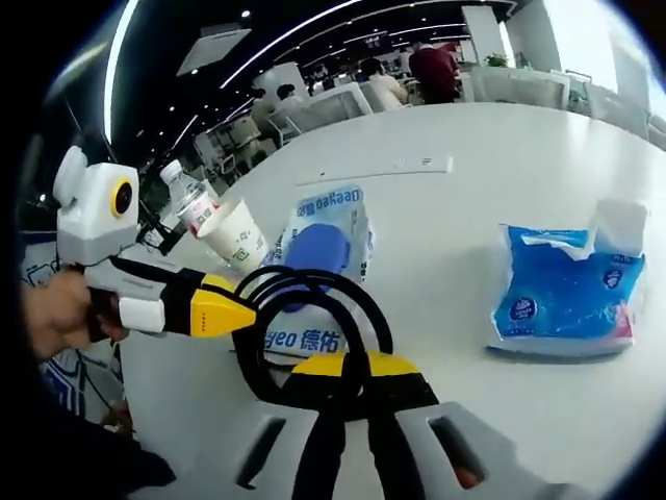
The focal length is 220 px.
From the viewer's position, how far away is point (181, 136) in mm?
3469

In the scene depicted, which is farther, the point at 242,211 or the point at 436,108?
the point at 436,108

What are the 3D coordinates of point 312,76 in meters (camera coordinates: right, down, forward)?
(-0.777, -3.602, 3.386)

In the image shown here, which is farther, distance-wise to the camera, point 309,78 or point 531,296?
point 309,78

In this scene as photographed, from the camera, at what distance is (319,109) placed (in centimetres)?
94.3

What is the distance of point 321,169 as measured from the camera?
1.614 feet

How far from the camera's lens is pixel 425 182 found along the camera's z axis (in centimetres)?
30.8

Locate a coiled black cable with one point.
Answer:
[313,318]

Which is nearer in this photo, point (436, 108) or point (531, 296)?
point (531, 296)

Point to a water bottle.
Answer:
(190,197)

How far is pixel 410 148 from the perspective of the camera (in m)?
0.42

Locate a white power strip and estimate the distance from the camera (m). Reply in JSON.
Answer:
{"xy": [384, 167], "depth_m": 0.389}

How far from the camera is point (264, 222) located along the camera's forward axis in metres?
0.40

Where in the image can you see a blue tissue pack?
[567,296]

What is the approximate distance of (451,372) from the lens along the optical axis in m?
0.13

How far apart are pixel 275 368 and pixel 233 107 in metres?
5.66

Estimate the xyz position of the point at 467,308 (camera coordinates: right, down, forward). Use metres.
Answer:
(0.097, 0.047, 0.161)

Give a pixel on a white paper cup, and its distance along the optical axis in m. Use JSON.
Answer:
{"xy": [237, 233], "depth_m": 0.240}

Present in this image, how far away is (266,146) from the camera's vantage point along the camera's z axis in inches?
131.12

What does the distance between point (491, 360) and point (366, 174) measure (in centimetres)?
35.4

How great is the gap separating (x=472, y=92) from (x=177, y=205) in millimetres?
1030

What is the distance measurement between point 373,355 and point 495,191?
0.27 m
